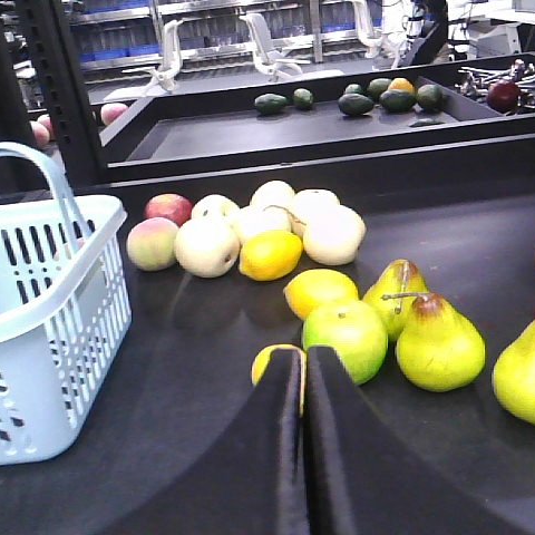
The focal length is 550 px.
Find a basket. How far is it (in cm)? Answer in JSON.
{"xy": [37, 305], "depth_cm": 41.1}
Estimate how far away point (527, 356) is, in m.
0.439
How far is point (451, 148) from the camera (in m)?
0.939
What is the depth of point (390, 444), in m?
0.080
